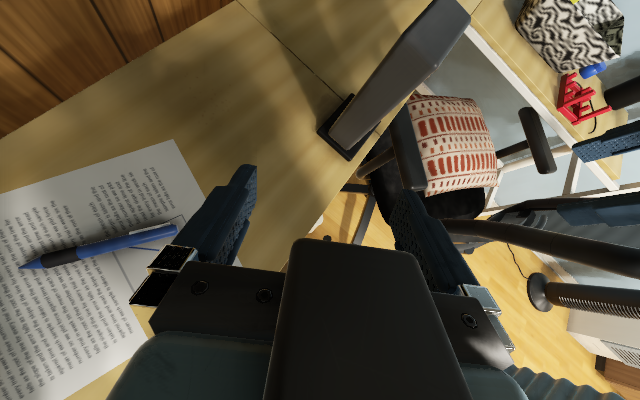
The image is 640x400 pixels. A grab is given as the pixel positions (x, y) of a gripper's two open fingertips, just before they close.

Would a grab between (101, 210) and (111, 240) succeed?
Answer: No

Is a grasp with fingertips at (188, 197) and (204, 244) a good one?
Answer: No

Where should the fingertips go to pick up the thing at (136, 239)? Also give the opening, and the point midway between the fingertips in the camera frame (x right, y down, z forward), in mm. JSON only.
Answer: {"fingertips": [[102, 229], [109, 263]], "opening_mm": 39, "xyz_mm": [-239, 52, 258]}

